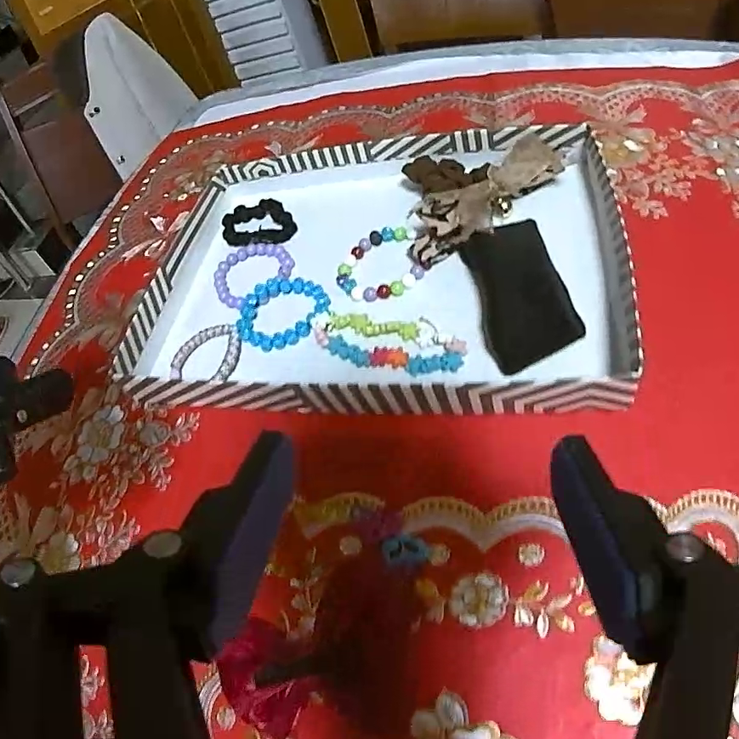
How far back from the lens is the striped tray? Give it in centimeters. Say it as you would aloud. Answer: forty-four centimetres
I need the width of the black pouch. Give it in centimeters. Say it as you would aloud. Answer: five centimetres
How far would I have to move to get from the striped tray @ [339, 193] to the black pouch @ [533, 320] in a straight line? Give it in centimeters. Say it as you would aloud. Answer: twenty-three centimetres
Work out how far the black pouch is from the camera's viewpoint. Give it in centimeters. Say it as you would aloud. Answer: twenty-eight centimetres
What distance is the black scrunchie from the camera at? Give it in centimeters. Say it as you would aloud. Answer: forty-three centimetres
